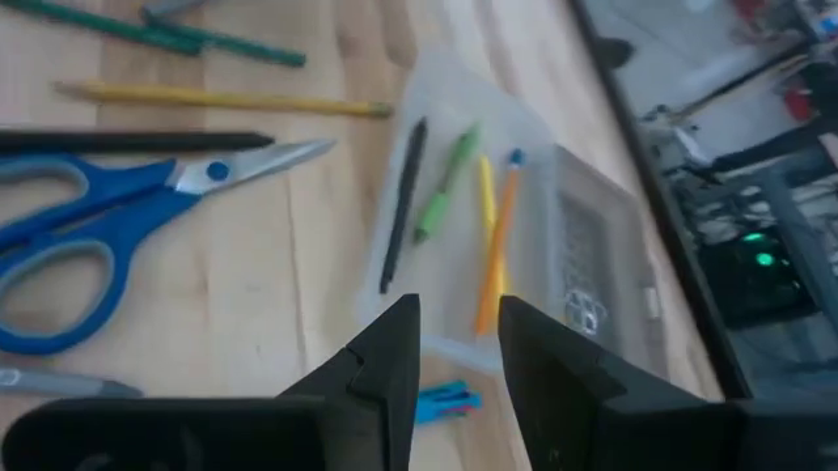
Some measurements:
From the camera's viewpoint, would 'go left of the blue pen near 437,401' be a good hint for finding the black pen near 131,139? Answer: yes
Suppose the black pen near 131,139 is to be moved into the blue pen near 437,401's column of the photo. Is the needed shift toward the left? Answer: no
